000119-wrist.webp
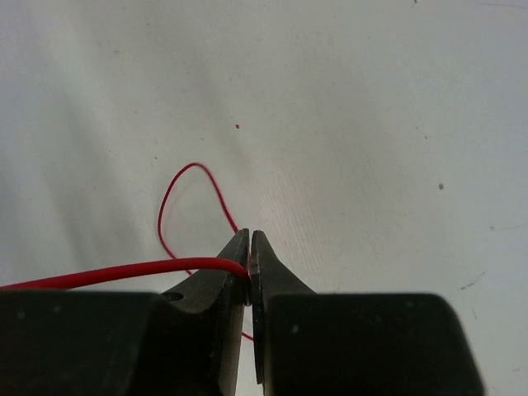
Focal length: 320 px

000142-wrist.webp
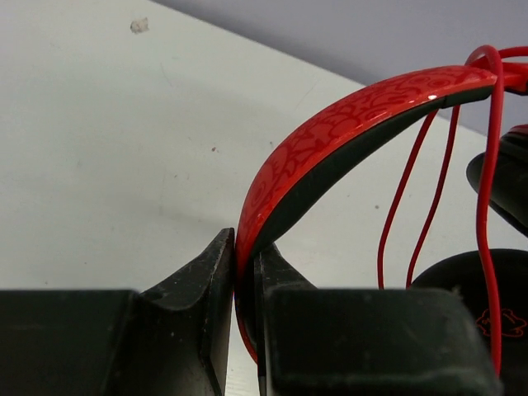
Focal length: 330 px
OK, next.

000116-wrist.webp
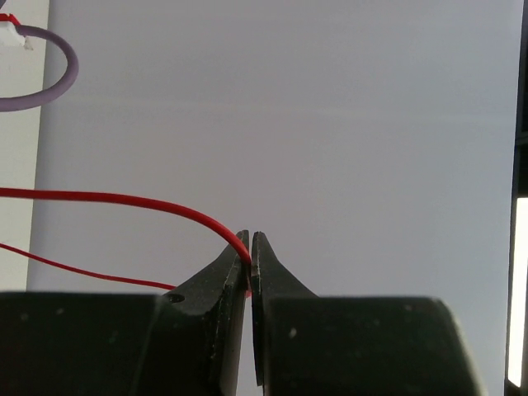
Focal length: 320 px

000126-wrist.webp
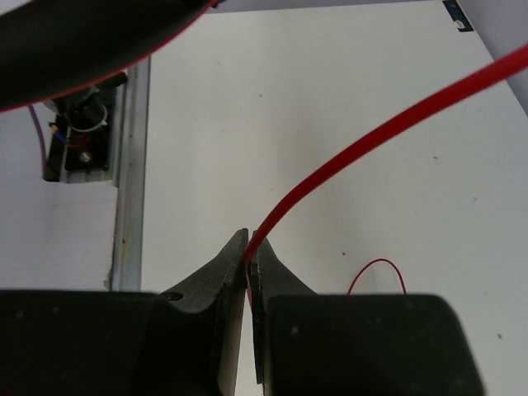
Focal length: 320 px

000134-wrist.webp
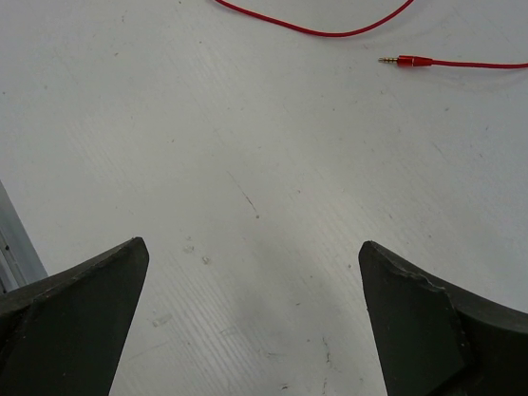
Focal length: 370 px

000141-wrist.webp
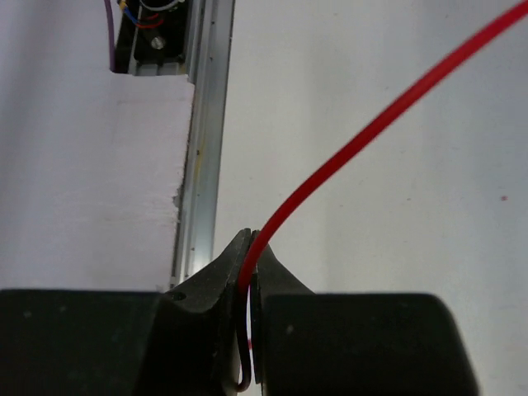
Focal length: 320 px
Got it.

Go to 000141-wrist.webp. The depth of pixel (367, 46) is 39 centimetres.
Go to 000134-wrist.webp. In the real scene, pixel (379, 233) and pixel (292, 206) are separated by 6 centimetres, point to point.
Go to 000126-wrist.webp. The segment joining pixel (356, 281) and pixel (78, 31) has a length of 43 centimetres.
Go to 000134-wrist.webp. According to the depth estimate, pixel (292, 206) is 26 centimetres from the camera.
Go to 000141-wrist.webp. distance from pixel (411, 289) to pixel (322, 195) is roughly 13 centimetres
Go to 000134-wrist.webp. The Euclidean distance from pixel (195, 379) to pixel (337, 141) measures 19 centimetres.
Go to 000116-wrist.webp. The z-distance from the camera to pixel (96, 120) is 66 centimetres.
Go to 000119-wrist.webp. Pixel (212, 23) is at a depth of 34 centimetres.
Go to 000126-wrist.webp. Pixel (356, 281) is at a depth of 46 centimetres.
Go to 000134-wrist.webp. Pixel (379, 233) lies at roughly 25 centimetres from the camera.
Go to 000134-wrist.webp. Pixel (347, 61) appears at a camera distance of 28 centimetres.
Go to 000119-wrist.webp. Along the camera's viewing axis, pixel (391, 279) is 34 centimetres out.
